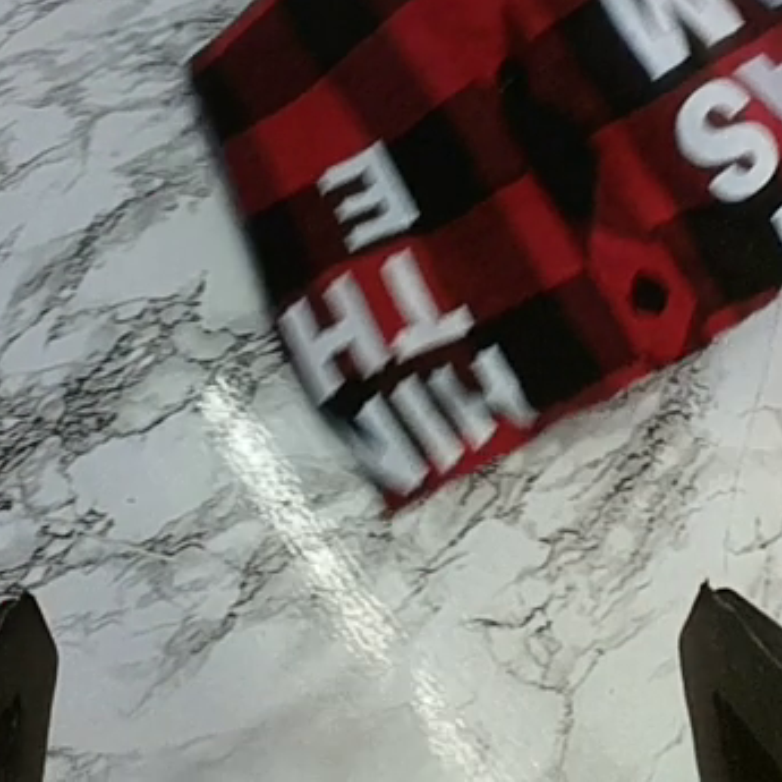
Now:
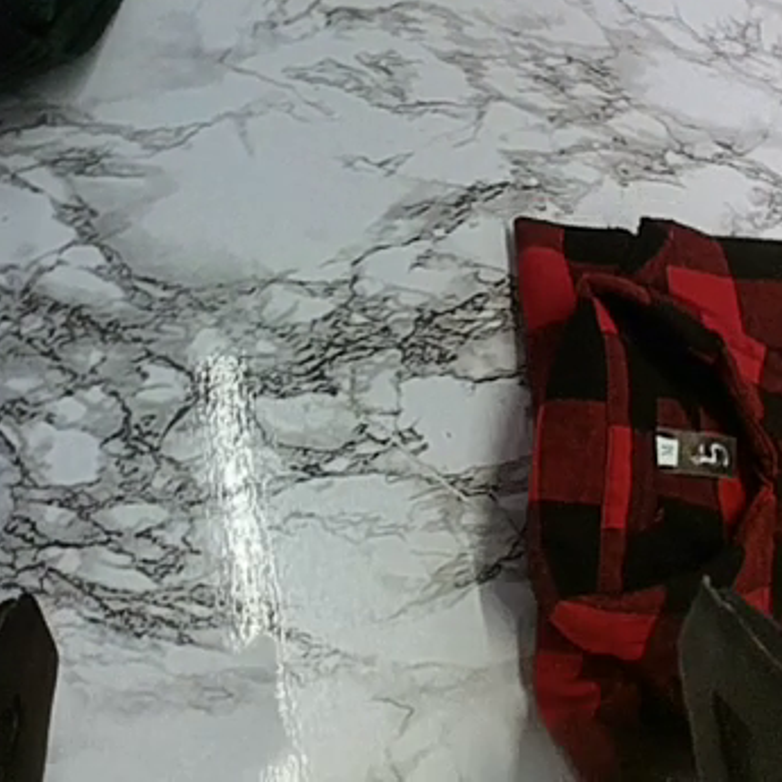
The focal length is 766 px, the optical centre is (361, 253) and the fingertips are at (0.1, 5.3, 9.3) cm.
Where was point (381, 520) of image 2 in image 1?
[93, 613]
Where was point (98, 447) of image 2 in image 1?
out of view
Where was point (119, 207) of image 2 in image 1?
out of view
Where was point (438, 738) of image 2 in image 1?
out of view
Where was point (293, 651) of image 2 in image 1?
[61, 768]
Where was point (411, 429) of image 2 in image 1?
[92, 511]
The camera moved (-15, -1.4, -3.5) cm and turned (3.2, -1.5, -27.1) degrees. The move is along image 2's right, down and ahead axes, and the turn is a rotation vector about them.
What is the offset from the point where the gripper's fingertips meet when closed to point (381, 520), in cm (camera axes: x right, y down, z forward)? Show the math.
In image 1: (93, 613)
Lens distortion: too large to triangulate
Depth by eye ≈ 27.7 cm
Right of the camera ≈ 0.8 cm
Down from the camera ≈ 10.1 cm
Offset = (right, down, depth) - fingertips = (0.8, 10.1, 27.7) - (0.1, 5.3, 9.3) = (0.7, 4.8, 18.4) cm
Would closing now pinch that exact spot? no
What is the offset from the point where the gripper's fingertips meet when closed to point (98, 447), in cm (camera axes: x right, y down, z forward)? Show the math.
In image 1: out of view, so can't triangulate
Depth by eye ≈ 26.0 cm
Right of the camera ≈ -9.5 cm
Down from the camera ≈ 7.0 cm
Offset = (right, down, depth) - fingertips = (-9.5, 7.0, 26.0) - (0.1, 5.3, 9.3) = (-9.6, 1.7, 16.7) cm
Would closing now pinch that exact spot? no
